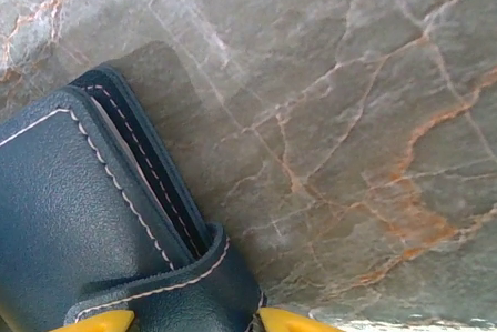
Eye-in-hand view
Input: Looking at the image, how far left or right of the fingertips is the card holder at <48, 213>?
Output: I'd say 1.2 inches left.
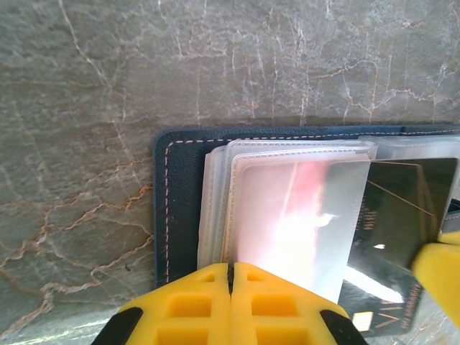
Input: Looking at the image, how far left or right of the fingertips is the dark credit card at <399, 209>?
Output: I'd say 2.5 inches right.
